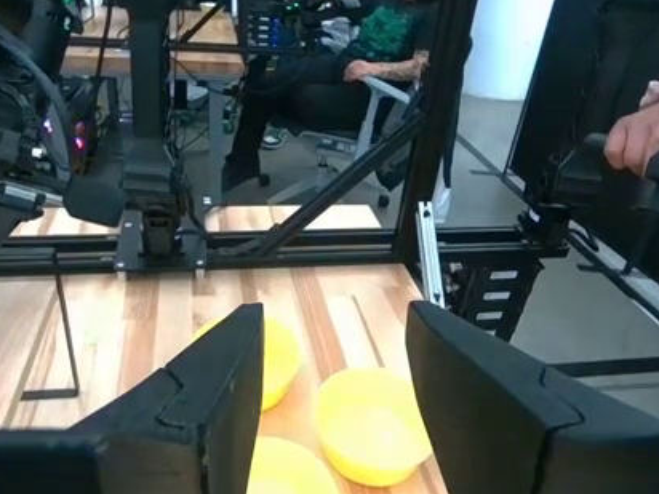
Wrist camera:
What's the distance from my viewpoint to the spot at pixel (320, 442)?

Estimated at 51.4 centimetres.

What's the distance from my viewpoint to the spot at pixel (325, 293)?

Estimated at 72.1 centimetres.

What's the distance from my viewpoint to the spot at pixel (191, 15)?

Estimated at 216.2 centimetres.

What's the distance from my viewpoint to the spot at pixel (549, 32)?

Estimated at 282.9 centimetres.

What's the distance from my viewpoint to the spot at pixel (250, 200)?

Estimated at 247.0 centimetres.

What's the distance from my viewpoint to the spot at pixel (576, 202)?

Estimated at 77.4 centimetres.

